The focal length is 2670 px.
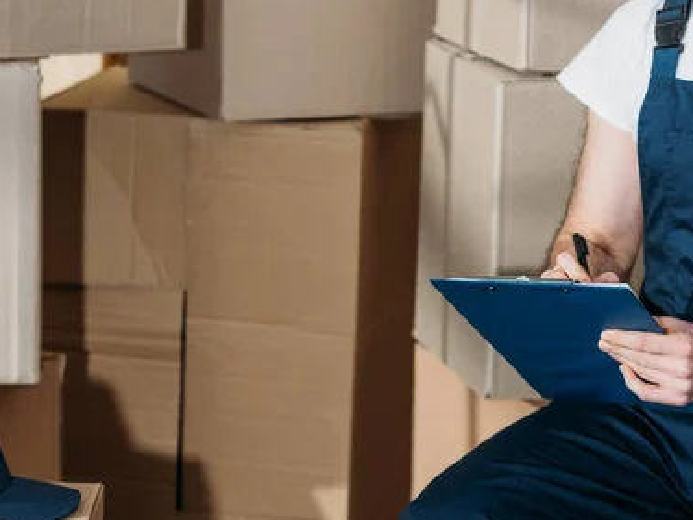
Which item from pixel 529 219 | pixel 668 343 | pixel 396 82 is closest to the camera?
pixel 668 343

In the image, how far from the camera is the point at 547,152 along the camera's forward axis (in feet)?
10.2

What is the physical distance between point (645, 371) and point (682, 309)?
0.24m

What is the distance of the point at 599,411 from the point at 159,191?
117cm

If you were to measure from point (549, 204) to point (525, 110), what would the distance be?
12 cm

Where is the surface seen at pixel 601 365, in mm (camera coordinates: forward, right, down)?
(2697, 258, 107)

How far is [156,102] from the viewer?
3932 millimetres

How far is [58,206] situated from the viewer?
151 inches

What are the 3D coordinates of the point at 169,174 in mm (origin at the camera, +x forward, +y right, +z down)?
(3797, -252, -121)

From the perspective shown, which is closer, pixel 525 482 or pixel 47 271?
pixel 525 482

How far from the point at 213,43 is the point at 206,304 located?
0.40 meters

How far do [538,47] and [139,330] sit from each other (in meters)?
0.96

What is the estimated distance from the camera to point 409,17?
12.0 feet

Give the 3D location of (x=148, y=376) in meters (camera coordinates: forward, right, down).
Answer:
(3.82, -0.28, 0.17)

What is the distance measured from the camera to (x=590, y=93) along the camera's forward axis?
2.89 meters

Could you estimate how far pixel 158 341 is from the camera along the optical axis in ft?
12.5

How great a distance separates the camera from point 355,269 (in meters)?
3.72

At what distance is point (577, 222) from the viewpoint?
2.93 m

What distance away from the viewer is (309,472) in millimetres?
3793

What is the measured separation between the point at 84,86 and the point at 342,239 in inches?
23.9

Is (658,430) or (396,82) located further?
(396,82)

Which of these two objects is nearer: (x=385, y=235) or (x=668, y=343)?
(x=668, y=343)

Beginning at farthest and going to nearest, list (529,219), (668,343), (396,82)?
(396,82)
(529,219)
(668,343)
